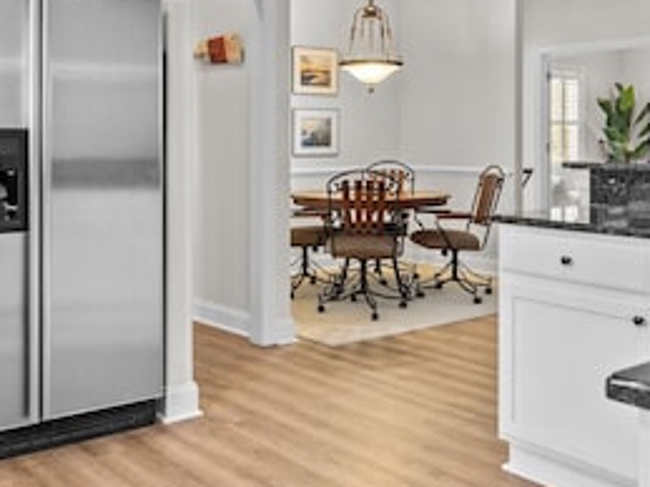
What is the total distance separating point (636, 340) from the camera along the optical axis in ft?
8.53

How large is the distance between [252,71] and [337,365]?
1.71m

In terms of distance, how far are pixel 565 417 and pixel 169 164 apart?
71.5 inches

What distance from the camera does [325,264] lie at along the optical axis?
7671mm

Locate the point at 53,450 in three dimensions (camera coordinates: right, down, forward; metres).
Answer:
(-1.02, 0.76, 3.30)

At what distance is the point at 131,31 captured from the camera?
327cm

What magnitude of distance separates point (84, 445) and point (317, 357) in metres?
1.54

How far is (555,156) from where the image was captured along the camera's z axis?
29.2 ft

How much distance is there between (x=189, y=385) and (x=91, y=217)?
86 cm

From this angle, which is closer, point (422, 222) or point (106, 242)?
point (106, 242)

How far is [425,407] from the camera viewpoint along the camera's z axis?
378 cm

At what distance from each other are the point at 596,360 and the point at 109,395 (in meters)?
1.84

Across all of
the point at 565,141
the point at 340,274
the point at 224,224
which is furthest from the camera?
the point at 565,141

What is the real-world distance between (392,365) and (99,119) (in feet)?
6.68

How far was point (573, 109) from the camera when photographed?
9.24 m

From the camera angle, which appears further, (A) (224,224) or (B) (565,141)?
(B) (565,141)

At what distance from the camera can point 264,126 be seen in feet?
15.6

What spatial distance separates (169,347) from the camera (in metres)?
3.60

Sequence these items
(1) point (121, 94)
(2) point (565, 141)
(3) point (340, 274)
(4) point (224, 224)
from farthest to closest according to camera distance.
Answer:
(2) point (565, 141)
(3) point (340, 274)
(4) point (224, 224)
(1) point (121, 94)

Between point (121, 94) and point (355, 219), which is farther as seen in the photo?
point (355, 219)

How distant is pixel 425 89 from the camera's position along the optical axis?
7.87m

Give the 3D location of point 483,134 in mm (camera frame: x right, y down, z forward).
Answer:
(1391, -975, 7424)

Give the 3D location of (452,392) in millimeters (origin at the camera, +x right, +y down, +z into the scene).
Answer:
(581, 662, 3983)
